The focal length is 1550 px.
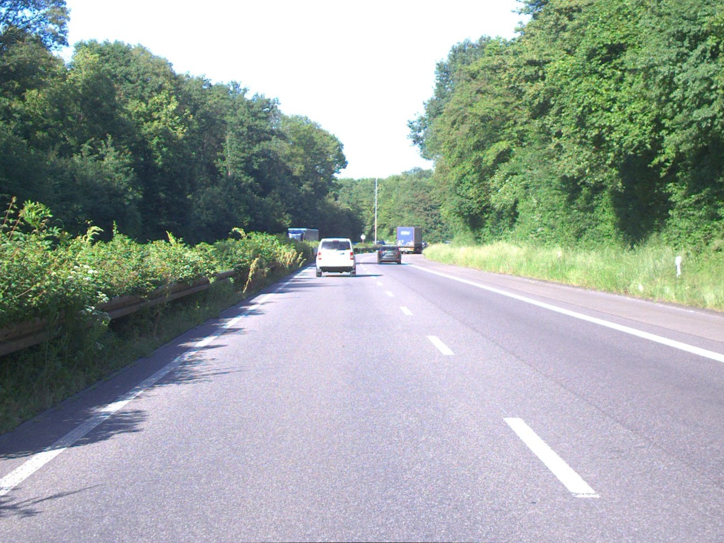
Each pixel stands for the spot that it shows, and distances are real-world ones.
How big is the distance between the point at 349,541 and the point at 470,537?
24.8 inches

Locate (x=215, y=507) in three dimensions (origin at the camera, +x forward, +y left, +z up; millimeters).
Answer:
(8852, 838, -1337)

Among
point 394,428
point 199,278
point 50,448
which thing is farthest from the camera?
point 199,278

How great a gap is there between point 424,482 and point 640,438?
257cm

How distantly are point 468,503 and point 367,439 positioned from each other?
2.89 meters

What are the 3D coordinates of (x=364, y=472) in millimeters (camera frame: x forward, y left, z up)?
(10169, -17, -1309)

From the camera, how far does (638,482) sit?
979cm

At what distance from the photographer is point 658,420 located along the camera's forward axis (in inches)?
518

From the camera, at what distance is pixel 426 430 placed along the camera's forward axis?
12.4m

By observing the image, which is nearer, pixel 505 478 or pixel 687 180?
pixel 505 478

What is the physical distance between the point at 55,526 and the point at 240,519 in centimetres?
99

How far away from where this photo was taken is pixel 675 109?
49.8m

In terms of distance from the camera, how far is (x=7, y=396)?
1337 cm

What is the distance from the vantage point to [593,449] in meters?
11.2

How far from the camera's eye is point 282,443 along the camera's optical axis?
1155 cm

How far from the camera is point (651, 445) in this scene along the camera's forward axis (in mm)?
11544

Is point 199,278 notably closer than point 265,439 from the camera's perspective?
No

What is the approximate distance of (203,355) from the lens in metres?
20.2

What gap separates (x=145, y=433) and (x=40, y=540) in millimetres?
4260

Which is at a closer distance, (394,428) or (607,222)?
(394,428)

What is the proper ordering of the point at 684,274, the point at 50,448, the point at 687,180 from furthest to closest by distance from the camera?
1. the point at 687,180
2. the point at 684,274
3. the point at 50,448

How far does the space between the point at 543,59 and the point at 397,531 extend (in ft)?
206

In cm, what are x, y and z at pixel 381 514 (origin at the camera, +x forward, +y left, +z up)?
(864, -11, -135)
